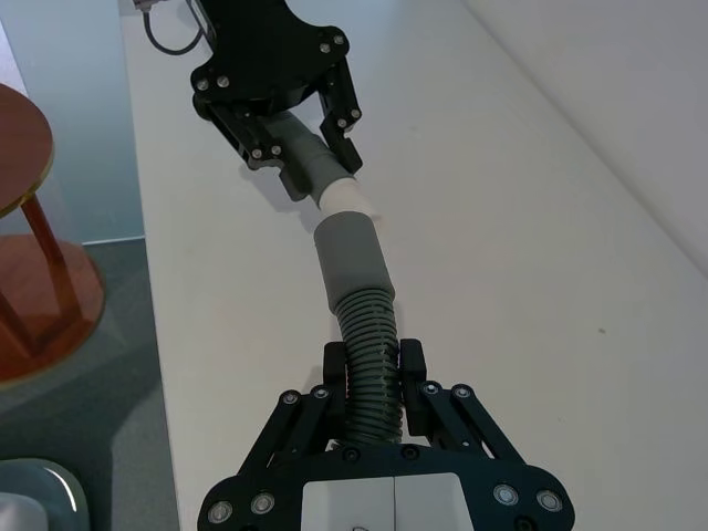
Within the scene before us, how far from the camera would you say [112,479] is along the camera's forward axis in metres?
0.796

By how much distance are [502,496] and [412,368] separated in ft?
0.191

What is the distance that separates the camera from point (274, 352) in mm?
285

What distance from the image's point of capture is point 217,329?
0.288m

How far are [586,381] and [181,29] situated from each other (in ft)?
1.595

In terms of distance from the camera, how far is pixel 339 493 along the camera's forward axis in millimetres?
102

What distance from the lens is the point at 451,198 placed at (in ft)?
1.255

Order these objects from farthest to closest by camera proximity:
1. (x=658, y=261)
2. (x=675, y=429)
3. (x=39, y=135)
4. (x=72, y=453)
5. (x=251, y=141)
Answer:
(x=72, y=453) → (x=39, y=135) → (x=658, y=261) → (x=675, y=429) → (x=251, y=141)

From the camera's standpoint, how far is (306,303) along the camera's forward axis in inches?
12.03

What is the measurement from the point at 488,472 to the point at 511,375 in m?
0.212

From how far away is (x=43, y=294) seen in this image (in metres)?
0.920

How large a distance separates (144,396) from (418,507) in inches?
36.46

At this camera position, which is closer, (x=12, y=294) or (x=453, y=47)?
(x=453, y=47)

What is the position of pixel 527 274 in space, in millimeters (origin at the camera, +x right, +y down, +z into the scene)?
(138, 8, 351)

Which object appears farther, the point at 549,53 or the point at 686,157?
the point at 549,53

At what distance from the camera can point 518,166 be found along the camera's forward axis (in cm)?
42.1

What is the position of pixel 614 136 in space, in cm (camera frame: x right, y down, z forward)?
(29.0, -14.5, 48.3)

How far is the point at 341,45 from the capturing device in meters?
0.224

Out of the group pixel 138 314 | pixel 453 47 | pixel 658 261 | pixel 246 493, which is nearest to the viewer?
pixel 246 493

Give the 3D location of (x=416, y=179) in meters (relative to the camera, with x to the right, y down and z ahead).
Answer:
(0.054, -0.076, 0.387)

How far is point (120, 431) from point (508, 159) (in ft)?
2.790

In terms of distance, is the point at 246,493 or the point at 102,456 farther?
the point at 102,456

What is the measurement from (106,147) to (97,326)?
39.0 centimetres
